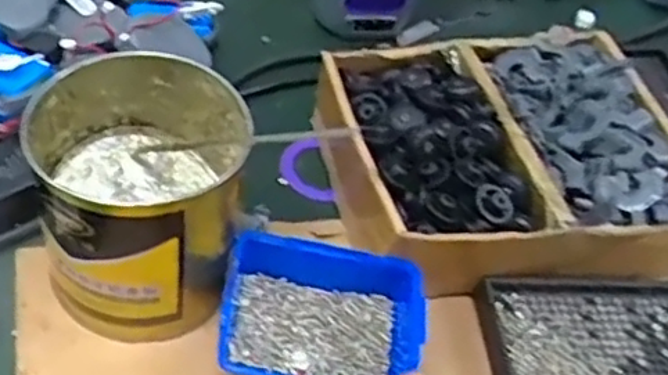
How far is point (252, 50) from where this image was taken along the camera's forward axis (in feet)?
2.139

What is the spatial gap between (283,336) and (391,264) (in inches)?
3.01

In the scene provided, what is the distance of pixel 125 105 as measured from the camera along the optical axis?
0.472 metres

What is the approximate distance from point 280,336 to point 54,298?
140 mm

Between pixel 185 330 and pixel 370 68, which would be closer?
pixel 185 330

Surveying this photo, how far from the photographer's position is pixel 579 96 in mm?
555

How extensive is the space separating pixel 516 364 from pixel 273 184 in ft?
0.647

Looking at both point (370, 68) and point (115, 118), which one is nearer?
point (115, 118)

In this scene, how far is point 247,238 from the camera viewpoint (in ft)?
1.520

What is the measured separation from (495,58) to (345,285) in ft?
0.686

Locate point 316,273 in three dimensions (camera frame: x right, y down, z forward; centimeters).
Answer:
(-1.2, 5.2, 48.5)

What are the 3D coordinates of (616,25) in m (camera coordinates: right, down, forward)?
(0.255, -0.151, 0.790)

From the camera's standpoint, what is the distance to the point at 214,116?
45.8cm

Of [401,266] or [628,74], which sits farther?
[628,74]

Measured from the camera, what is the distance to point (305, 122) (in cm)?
59.5

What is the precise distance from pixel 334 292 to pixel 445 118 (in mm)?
135

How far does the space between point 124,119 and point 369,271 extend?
0.581 feet

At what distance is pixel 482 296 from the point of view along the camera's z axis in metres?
0.520

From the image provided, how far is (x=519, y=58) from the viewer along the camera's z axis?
1.928 feet

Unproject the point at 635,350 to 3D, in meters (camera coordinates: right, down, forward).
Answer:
(0.174, 0.097, 0.510)

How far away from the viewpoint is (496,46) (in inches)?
23.51
